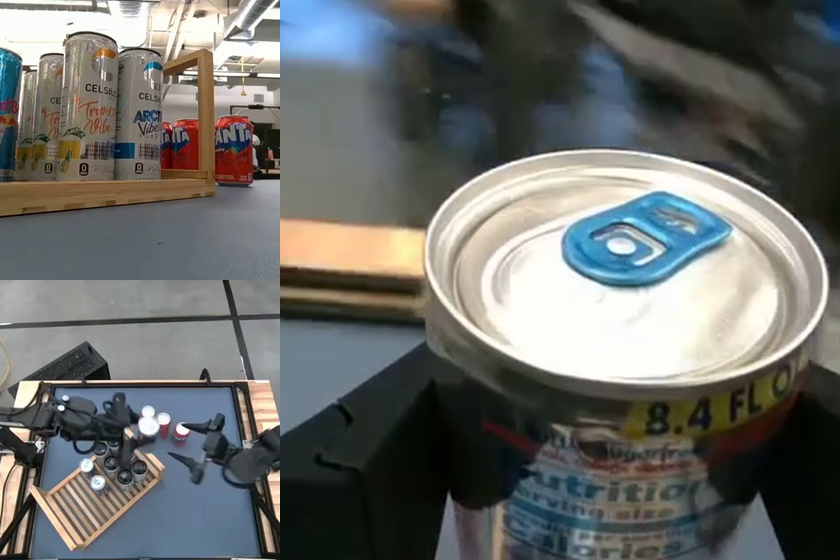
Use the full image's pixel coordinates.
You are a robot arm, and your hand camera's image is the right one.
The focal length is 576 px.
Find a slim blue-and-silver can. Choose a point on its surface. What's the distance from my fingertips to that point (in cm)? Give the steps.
Where the fingertips would meet: at (596, 360), depth ≈ 11.0 cm
Slim blue-and-silver can: at (628, 271), depth ≈ 8.8 cm
Ahead = object depth − fingertip depth = 8.8 − 11.0 = -2.2 cm
Right of the fingertips ≈ 0.3 cm
Down from the fingertips ≈ -1.7 cm
Total distance = √(ahead² + right² + down²) = √((-2.2)² + 0.3² + (-1.7)²) = 2.8 cm
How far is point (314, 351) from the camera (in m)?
0.724
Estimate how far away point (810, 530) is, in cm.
7.5
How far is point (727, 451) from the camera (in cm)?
8.3
